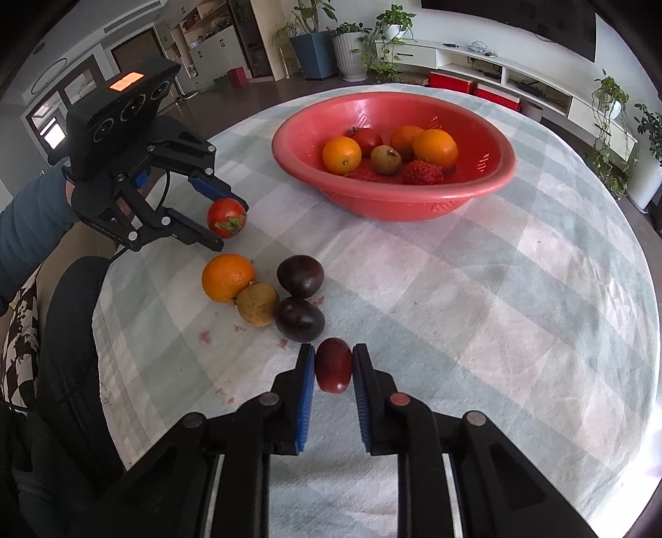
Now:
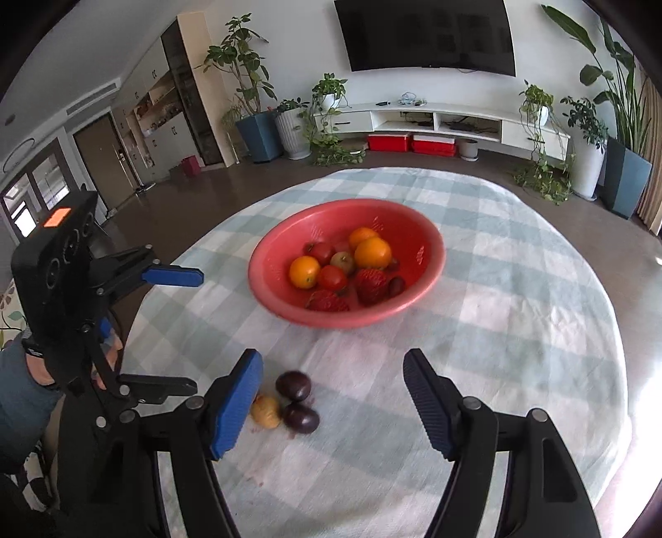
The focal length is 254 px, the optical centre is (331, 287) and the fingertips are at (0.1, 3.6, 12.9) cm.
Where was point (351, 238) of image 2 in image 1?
[403, 129]
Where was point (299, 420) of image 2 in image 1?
[296, 317]
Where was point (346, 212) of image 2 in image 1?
[401, 106]
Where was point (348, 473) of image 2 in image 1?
[344, 410]
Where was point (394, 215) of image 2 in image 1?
[458, 118]
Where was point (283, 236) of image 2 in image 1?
[323, 113]
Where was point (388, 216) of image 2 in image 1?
[449, 118]
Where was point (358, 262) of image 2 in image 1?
[409, 153]
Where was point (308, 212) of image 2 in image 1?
[356, 97]
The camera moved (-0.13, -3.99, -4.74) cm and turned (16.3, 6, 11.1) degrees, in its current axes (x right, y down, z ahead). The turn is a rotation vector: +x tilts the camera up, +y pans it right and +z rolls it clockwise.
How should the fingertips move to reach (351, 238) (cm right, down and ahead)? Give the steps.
Same point in image 1: (403, 129)
Lens distortion: too large to triangulate
Depth by eye ≈ 28.9 cm
Right of the camera = (x - centre x) × depth / focal length = (351 - 331) × 28.9 / 254 = 2.3 cm
Down from the camera = (y - centre y) × depth / focal length = (238 - 287) × 28.9 / 254 = -5.6 cm
From the fingertips = (right, down, depth) - fingertips = (2.3, -5.6, 28.9) - (0.1, 3.6, 12.9) = (2.2, -9.2, 16.0) cm
Between the fingers? no
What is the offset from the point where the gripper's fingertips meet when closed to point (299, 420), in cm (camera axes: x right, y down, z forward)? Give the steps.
Same point in image 1: (296, 317)
Lens distortion: too large to triangulate
Depth by eye ≈ 17.1 cm
Right of the camera ≈ -2.5 cm
Down from the camera ≈ 9.9 cm
From the fingertips = (right, down, depth) - fingertips = (-2.5, 9.9, 17.1) - (0.1, 3.6, 12.9) = (-2.6, 6.3, 4.2) cm
Between the fingers? no
